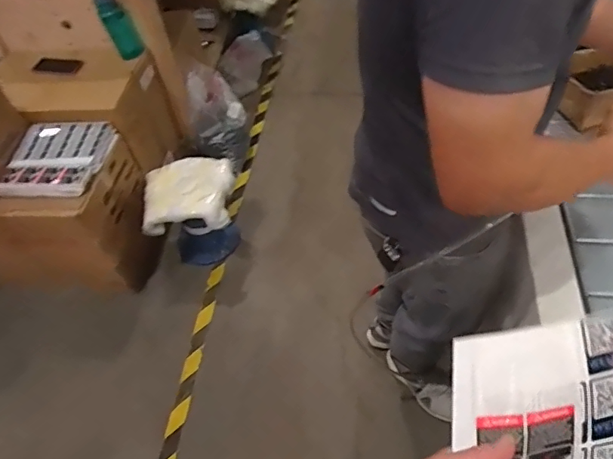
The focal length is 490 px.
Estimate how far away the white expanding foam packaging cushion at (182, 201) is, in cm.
160.9
